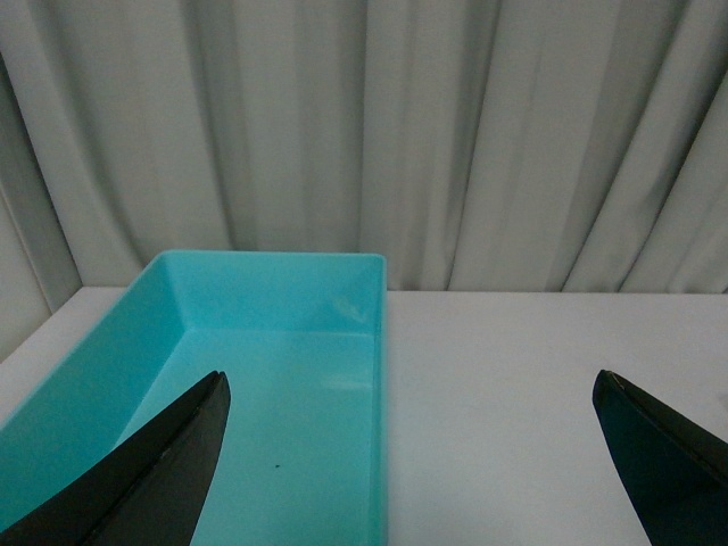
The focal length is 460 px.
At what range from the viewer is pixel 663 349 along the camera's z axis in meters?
0.513

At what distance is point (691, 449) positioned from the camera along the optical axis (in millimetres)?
75

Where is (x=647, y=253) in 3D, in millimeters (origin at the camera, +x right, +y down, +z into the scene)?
(359, -34, 569)

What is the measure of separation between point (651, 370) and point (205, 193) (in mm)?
531

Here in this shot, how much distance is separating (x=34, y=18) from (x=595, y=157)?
1.918 ft

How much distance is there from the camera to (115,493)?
64 mm

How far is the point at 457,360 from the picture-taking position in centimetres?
49.4

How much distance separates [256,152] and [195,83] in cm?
9.0

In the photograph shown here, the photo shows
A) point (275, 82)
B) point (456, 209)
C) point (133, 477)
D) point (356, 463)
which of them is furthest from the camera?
point (456, 209)

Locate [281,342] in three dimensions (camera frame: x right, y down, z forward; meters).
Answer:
(-0.092, 0.071, 0.510)

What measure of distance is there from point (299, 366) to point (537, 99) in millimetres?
366

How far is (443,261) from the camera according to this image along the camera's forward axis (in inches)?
23.09

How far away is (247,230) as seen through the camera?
565 millimetres

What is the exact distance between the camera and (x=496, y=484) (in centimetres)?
36.8

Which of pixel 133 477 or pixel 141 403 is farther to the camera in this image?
pixel 141 403

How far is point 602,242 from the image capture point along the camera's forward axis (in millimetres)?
559

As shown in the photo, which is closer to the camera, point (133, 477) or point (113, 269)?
point (133, 477)

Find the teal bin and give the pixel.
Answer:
[381,330]
